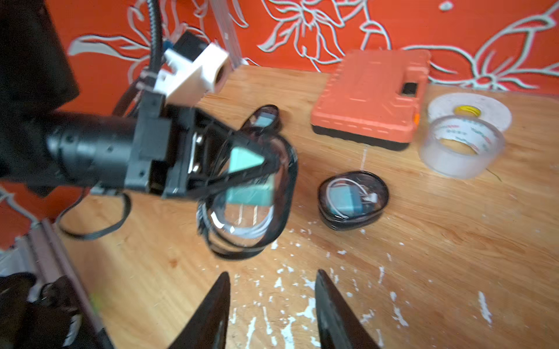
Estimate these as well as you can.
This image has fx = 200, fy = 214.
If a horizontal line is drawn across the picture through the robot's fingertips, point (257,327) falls below it.
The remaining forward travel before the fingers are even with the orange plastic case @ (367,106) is 0.329 meters.
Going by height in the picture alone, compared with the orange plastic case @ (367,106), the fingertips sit lower.
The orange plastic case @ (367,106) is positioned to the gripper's right.
